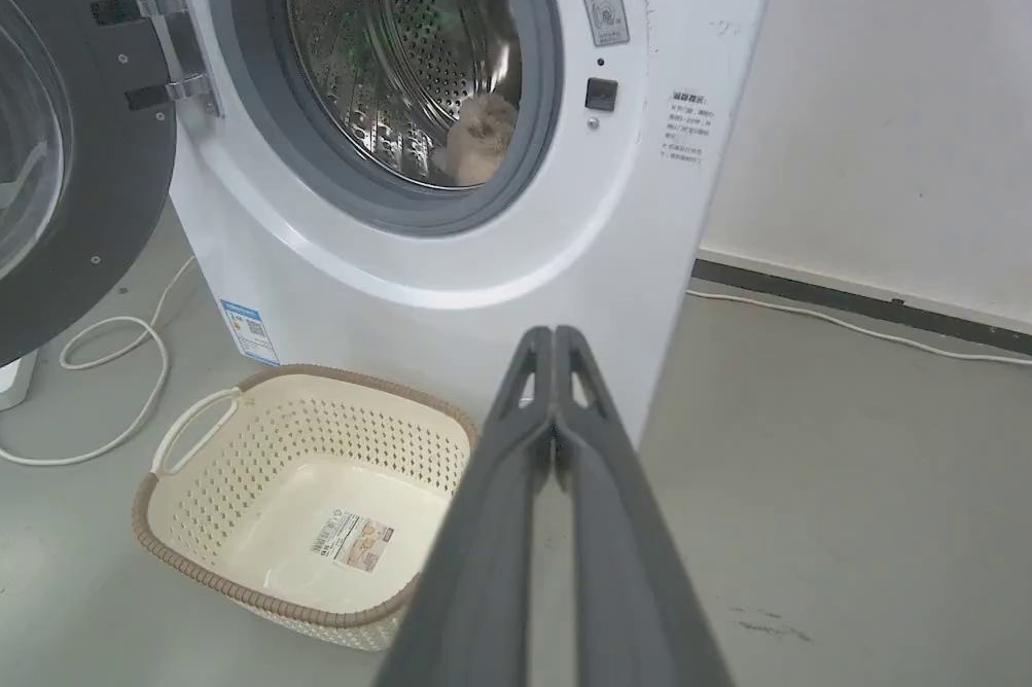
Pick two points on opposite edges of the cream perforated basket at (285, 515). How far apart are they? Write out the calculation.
Actual span ≈ 25.6 cm
Edge pixels: (247, 608), (345, 371)
Apparent span = √((345 - 247)² + (608 - 371)²) = 256 px
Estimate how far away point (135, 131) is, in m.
0.460
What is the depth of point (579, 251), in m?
0.446
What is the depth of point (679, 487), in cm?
66.8
